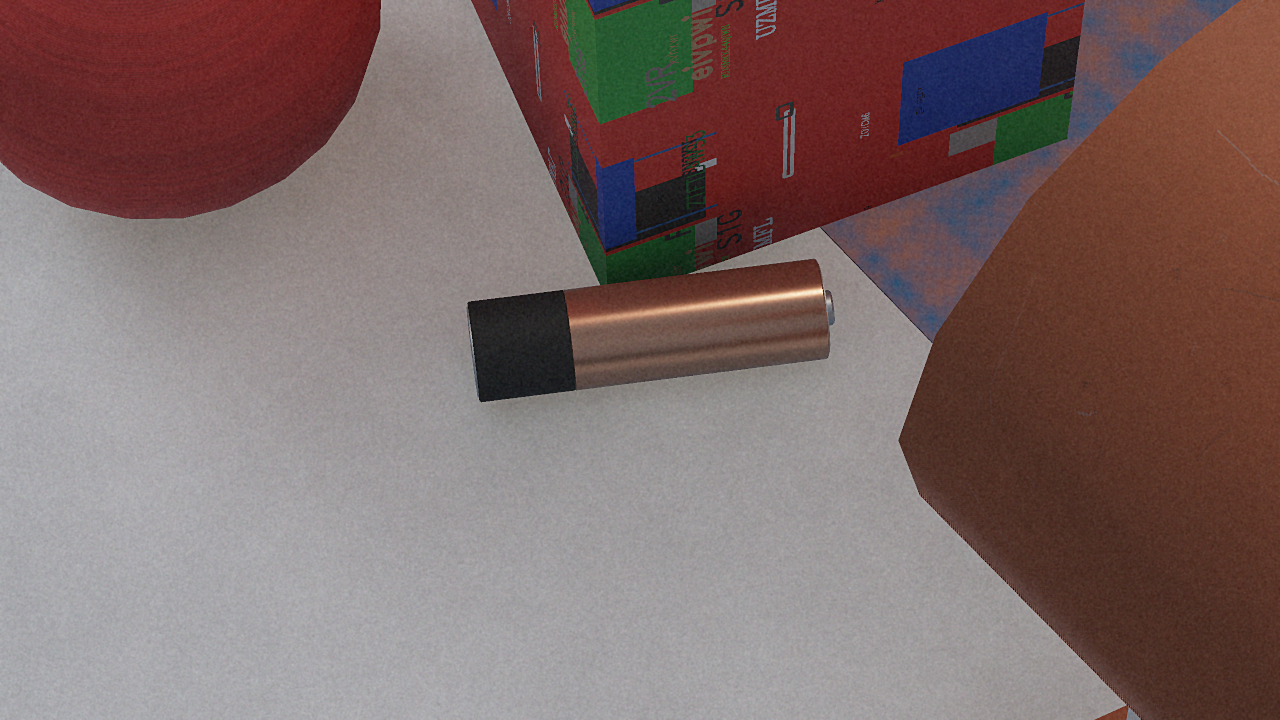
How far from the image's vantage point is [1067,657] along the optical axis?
623mm

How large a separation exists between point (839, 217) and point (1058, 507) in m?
0.24

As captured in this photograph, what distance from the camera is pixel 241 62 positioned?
61.6 centimetres

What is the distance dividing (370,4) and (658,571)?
0.291 ft

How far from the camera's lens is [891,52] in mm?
620

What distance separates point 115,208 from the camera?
0.63 metres

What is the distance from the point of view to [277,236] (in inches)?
25.86

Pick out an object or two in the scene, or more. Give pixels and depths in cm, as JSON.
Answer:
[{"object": "battery", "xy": [649, 330], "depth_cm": 63.3}]

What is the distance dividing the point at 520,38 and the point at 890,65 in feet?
0.18

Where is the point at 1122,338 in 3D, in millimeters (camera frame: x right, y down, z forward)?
(44, -2, 410)

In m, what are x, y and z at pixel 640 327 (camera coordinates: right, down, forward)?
(0.000, -0.005, 0.633)

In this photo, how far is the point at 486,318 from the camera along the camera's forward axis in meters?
0.63

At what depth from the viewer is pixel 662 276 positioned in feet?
2.13

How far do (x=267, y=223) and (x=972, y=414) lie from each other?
251 mm

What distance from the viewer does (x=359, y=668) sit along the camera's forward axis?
0.62 metres

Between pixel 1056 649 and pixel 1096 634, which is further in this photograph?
pixel 1056 649

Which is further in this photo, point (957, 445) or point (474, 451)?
point (474, 451)
